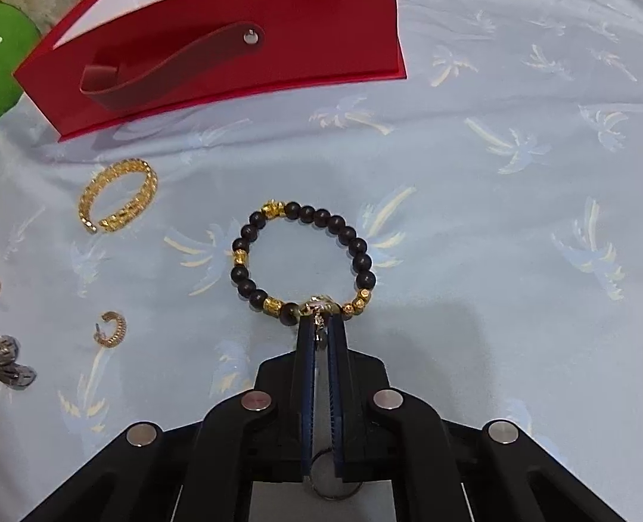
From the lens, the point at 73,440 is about 12.9 cm away.
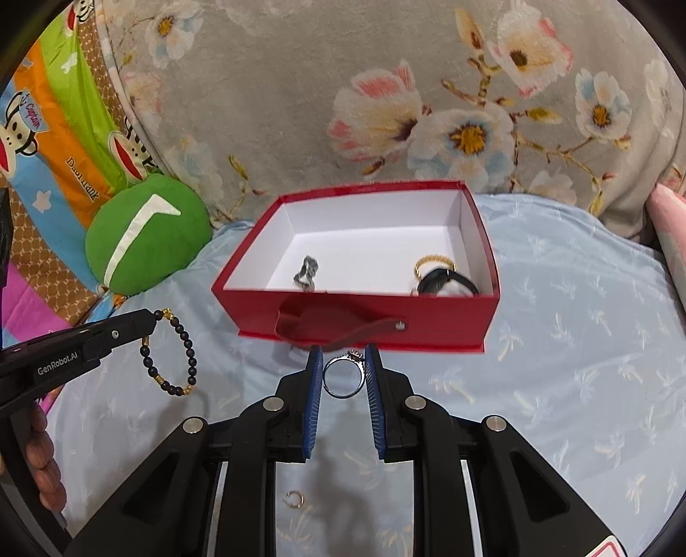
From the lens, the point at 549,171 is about 38.0 cm away.
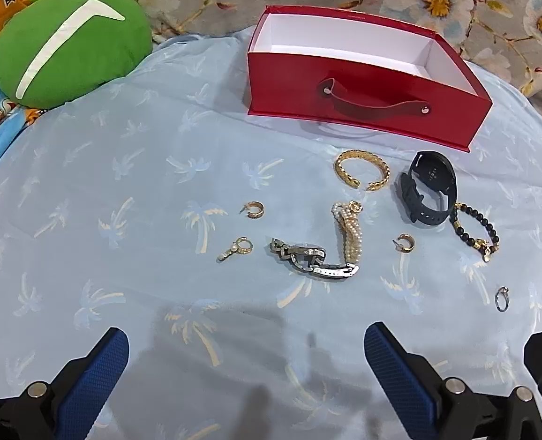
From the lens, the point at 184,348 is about 18.1 cm away.
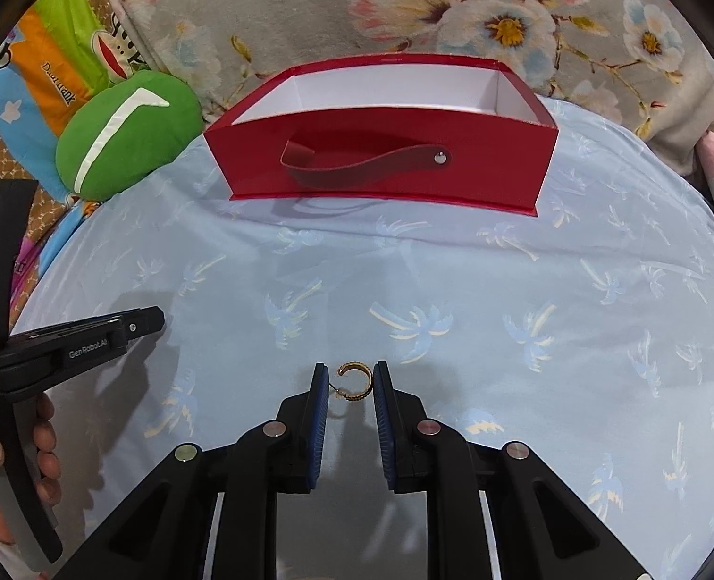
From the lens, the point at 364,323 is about 17.9 cm away.
